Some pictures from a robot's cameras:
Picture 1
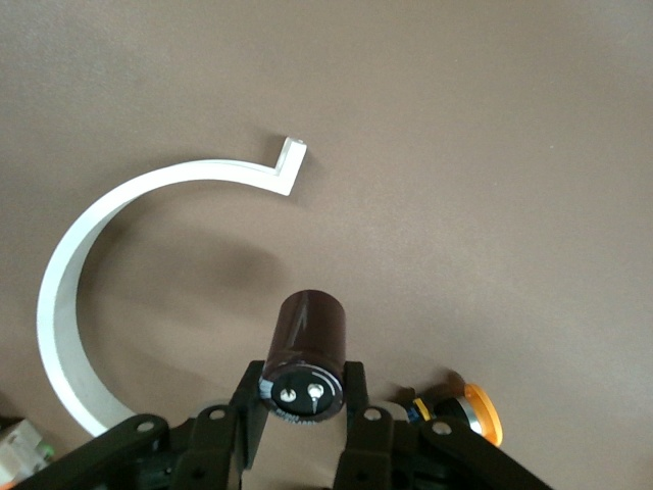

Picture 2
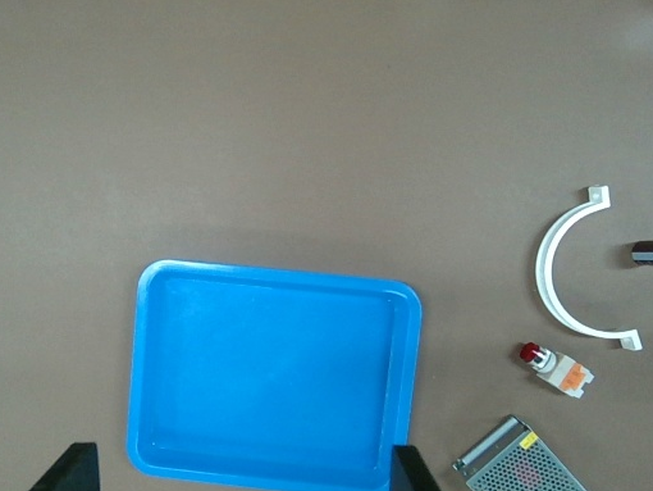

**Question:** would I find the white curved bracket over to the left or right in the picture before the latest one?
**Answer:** left

